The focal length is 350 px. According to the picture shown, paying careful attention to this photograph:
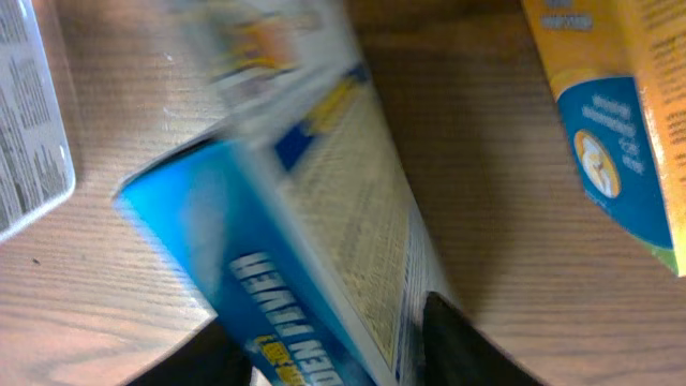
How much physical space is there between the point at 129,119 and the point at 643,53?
18.2cm

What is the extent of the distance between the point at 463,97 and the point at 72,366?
0.969 feet

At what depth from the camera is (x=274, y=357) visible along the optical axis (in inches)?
2.56

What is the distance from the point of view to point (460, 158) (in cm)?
15.3

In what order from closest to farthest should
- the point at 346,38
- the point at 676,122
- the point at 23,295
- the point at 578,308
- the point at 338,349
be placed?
the point at 338,349, the point at 676,122, the point at 346,38, the point at 578,308, the point at 23,295

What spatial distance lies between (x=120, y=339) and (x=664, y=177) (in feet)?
0.910

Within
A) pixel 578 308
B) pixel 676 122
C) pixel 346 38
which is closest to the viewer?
pixel 676 122

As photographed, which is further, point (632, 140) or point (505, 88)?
point (505, 88)

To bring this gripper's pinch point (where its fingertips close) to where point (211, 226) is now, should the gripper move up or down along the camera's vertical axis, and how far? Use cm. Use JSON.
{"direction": "up", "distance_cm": 2.9}

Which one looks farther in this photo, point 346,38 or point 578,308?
point 578,308

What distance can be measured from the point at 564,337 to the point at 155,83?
0.800 ft

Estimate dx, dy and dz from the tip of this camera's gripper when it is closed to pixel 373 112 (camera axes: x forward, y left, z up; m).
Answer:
(0.043, -0.014, 0.066)

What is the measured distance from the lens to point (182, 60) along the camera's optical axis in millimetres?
143

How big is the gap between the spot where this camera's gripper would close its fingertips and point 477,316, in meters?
0.126

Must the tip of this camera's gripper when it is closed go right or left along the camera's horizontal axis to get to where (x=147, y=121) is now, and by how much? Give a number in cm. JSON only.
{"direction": "left", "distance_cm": 8.7}

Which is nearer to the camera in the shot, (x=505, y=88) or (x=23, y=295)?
(x=505, y=88)

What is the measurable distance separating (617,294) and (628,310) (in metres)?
0.013

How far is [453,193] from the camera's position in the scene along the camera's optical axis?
0.160 m

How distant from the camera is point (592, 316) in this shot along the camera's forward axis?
7.24 inches

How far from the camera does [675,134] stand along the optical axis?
86 mm

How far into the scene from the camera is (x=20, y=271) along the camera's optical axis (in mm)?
201

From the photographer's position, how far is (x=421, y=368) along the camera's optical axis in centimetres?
8.4

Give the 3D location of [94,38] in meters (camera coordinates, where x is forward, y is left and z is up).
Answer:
(0.142, 0.101, 0.063)

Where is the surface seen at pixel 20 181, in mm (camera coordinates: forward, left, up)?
(136, 126, 4)

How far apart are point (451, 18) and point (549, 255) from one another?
0.121m

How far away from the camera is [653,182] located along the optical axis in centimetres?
9.6

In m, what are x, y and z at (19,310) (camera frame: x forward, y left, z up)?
(0.215, 0.199, -0.074)
